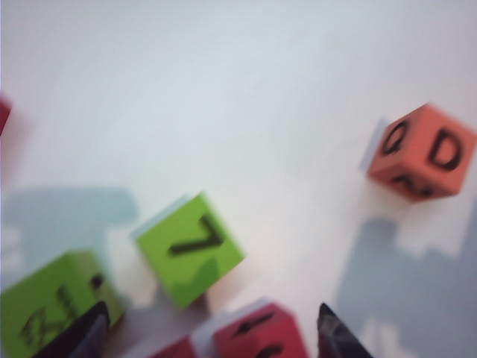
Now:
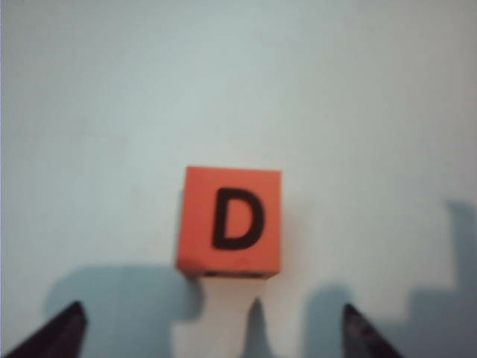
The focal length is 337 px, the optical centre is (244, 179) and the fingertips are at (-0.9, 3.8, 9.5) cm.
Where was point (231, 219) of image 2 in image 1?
[441, 150]
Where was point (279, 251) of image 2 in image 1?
[463, 182]
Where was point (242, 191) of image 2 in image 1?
[454, 135]
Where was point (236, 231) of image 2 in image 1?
[442, 159]
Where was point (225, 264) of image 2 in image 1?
[429, 177]
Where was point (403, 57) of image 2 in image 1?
out of view
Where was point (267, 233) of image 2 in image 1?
[460, 167]
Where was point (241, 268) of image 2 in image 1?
[438, 183]
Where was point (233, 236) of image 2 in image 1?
[439, 162]
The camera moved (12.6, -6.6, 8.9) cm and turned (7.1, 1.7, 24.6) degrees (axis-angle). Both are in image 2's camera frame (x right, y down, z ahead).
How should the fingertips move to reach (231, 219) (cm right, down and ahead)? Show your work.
In image 1: (441, 150)
Lens distortion: small
Without the rotation = (441, 150) rotated by (-7.1, -1.7, -24.6) degrees = (405, 116)
Parallax in x = 405 - 231 = 174 px
Pixels from centre = 405 - 244 = 161 px
Depth = (focal length × move right - pixels from centre × move ahead) / parallax = (337 × 12.6 - 161 × 8.9) / 174 = (4246.2 - 1432.9) / 174 = 2813.3 / 174 = 16.2 cm
Right of the camera = (x - centre x) × depth / focal length = (231 - 244) × 16.2 / 337 = -0.6 cm
Down from the camera = (y - centre y) × depth / focal length = (219 - 179) × 16.2 / 337 = 1.9 cm
From the fingertips = (right, down, depth) - fingertips = (-0.6, 1.9, 16.2) - (-0.9, 3.8, 9.5) = (0.3, -1.9, 6.7) cm
Would closing now pinch that exact spot? no
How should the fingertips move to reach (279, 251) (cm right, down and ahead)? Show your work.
In image 1: (463, 182)
Lens distortion: small
Without the rotation = (463, 182) rotated by (-7.1, -1.7, -24.6) degrees = (438, 135)
Parallax in x = 438 - 279 = 159 px
Pixels from centre = 438 - 244 = 194 px
Depth = (focal length × move right - pixels from centre × move ahead) / parallax = (337 × 12.6 - 194 × 8.9) / 159 = (4246.2 - 1726.6) / 159 = 2519.6 / 159 = 15.8 cm
Right of the camera = (x - centre x) × depth / focal length = (279 - 244) × 15.8 / 337 = 1.6 cm
Down from the camera = (y - centre y) × depth / focal length = (251 - 179) × 15.8 / 337 = 3.4 cm
From the fingertips = (right, down, depth) - fingertips = (1.6, 3.4, 15.8) - (-0.9, 3.8, 9.5) = (2.5, -0.4, 6.3) cm
Would closing now pinch that exact spot? no
